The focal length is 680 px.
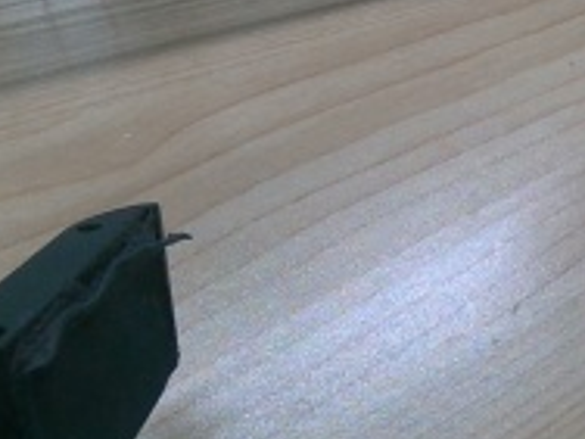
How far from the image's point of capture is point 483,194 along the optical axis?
15.6 cm

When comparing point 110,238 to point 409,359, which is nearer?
point 110,238

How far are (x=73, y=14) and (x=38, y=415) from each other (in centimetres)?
13.2

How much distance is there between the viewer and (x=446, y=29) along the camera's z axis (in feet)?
0.619

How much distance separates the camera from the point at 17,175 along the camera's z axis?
151mm

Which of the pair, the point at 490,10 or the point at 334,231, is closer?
the point at 334,231

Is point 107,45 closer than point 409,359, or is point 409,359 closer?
point 409,359

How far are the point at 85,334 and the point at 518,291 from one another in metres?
0.096

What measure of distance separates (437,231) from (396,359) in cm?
3.3

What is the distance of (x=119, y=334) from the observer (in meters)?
0.086

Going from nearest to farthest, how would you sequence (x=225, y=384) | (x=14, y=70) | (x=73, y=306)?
1. (x=73, y=306)
2. (x=225, y=384)
3. (x=14, y=70)

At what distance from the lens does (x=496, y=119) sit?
171 millimetres

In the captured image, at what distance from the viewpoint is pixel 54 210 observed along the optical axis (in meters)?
0.147

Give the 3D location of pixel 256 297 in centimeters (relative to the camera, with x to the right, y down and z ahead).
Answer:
(-0.7, 1.6, 13.8)

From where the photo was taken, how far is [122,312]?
0.087m

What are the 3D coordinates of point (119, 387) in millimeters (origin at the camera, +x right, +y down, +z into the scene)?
(-21, 21, 87)

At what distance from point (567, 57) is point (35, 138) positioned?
0.140 meters

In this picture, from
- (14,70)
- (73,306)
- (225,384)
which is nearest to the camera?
(73,306)

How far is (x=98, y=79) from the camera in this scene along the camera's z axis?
0.167 meters

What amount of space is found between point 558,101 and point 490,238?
53 mm

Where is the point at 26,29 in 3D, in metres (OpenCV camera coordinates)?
(-0.062, -0.045, 0.174)

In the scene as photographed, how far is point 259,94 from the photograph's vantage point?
169mm
